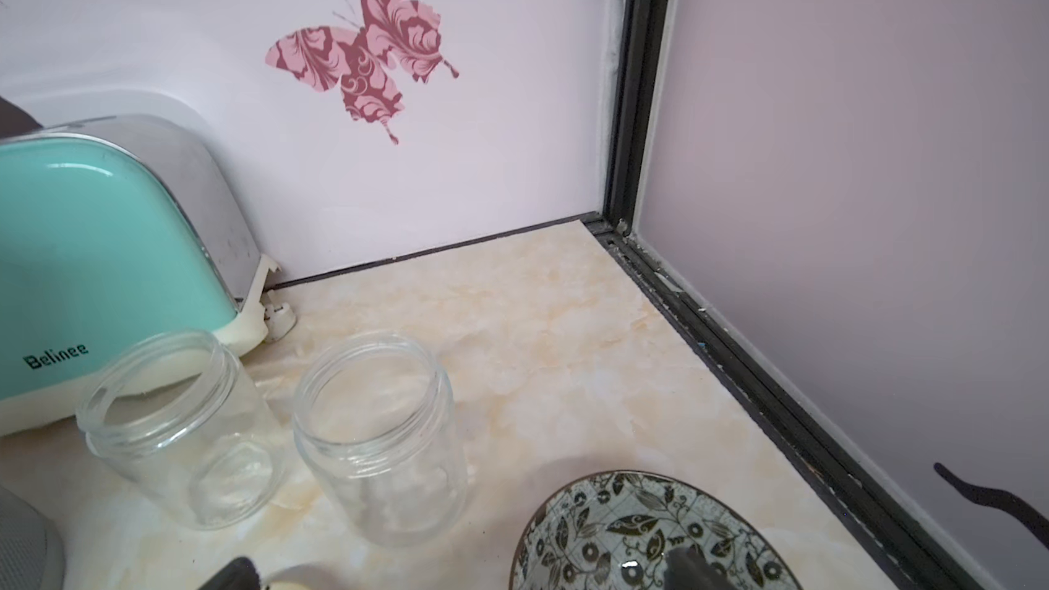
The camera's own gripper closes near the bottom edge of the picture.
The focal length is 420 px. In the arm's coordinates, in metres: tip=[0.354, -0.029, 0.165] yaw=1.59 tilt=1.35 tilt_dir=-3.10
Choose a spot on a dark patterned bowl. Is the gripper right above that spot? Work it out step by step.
Dark patterned bowl: pixel (623, 563)
Where the gripper would land: below the picture
Error right in the picture ≈ 0.069 m
Error up in the picture ≈ 0.062 m
Picture right, in the arm's axes = (cos(yaw), sin(yaw)) = (cos(1.59), sin(1.59)) = (-0.019, 1.000)
Picture up, in the arm's axes = (-sin(yaw), cos(yaw)) = (-1.000, -0.019)
Move = error right × picture right + error up × picture up = 0.069 × (-0.019, 1.000) + 0.062 × (-1.000, -0.019) = (-0.063, 0.068) m
Target = tip + move = (0.354, -0.029) + (-0.063, 0.068) = (0.291, 0.039) m
Length of the move = √((-0.063)² + 0.068²) = 0.093 m
Lined up (within 0.02 m)? 0.093 ≥ 0.02, so no
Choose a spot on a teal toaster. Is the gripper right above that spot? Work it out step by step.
Teal toaster: pixel (45, 273)
Where the gripper would land: below the picture
Error right in the picture ≈ -0.313 m
Error up in the picture ≈ 0.221 m
Picture right, in the arm's axes = (cos(yaw), sin(yaw)) = (cos(1.59), sin(1.59)) = (-0.019, 1.000)
Picture up, in the arm's axes = (-sin(yaw), cos(yaw)) = (-1.000, -0.019)
Move = error right × picture right + error up × picture up = -0.313 × (-0.019, 1.000) + 0.221 × (-1.000, -0.019) = (-0.215, -0.317) m
Target = tip + move = (0.354, -0.029) + (-0.215, -0.317) = (0.139, -0.346) m
Length of the move = √((-0.215)² + (-0.317)²) = 0.383 m
Lined up (within 0.02 m)? 0.383 ≥ 0.02, so no
